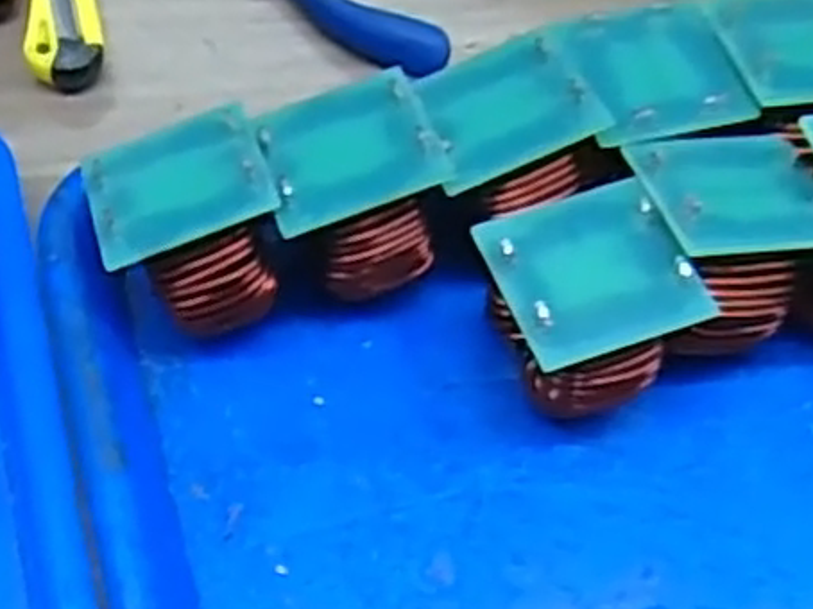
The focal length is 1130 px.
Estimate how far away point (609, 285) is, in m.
0.27
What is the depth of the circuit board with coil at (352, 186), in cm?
31.6
